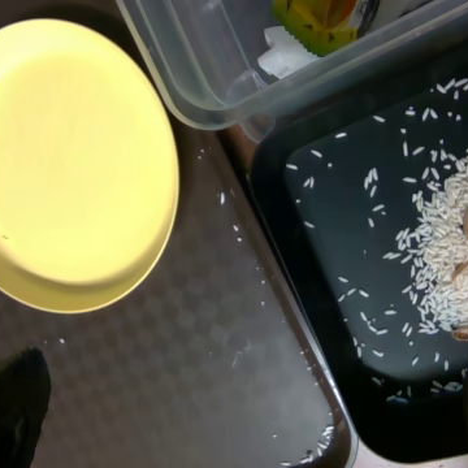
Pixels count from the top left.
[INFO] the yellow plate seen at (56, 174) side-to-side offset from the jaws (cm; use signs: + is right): -13.4
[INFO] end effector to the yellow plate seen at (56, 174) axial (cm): 20.5
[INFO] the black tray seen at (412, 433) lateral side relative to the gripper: right
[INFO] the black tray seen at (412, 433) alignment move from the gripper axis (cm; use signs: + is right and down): (9.5, 13.9)
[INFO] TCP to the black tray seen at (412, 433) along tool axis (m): 0.104
